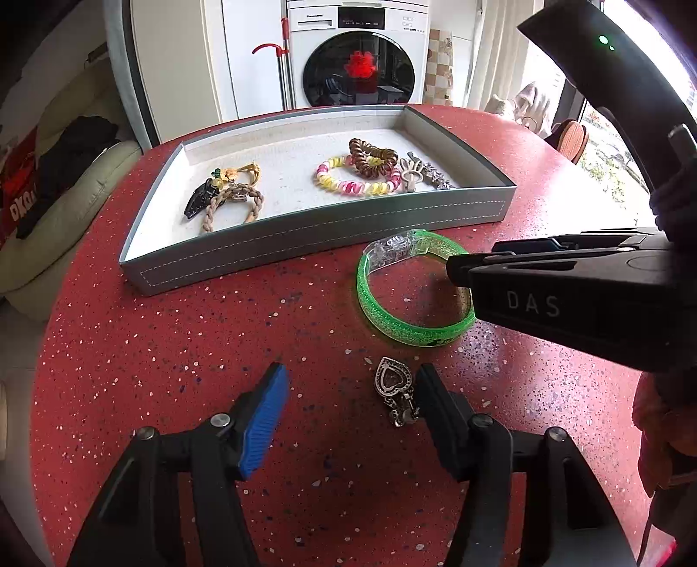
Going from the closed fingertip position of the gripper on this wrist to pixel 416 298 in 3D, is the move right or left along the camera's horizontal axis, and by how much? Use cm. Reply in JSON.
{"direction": "right", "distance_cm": 3.8}

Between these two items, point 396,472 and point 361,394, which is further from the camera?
point 361,394

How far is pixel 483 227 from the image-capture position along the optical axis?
192 millimetres

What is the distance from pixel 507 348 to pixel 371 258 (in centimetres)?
9.6

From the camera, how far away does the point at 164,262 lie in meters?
0.135

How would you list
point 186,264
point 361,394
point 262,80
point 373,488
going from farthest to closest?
point 262,80 → point 186,264 → point 361,394 → point 373,488

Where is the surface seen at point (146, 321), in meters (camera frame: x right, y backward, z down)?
(-0.138, -0.142, 0.016)

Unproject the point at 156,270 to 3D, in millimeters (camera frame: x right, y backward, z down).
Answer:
(-123, -137, -18)

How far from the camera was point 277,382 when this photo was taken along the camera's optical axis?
0.331 ft

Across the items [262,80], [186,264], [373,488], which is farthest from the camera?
[262,80]

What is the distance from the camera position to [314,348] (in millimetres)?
135

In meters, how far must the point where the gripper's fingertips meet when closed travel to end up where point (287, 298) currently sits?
0.055

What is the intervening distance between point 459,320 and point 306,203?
0.140 metres

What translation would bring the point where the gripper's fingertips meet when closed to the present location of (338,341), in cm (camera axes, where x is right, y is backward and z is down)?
(-0.6, -0.7, -1.3)

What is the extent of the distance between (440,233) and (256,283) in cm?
13.2

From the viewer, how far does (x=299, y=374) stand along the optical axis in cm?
12.7

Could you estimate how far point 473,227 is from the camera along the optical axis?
0.191 metres

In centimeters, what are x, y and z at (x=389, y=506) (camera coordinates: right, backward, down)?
(1.6, -9.1, 9.0)

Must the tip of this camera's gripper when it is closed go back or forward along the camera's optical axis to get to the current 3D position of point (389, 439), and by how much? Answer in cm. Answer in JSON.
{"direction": "back", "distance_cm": 2.1}

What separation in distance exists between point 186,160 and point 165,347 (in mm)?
246

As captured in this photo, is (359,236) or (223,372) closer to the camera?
(223,372)

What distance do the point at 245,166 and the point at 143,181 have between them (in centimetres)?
19.1

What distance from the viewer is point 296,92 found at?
0.888m

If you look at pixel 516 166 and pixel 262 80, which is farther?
pixel 262 80

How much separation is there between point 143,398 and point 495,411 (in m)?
0.194

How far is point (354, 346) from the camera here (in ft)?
0.447

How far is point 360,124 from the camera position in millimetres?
290
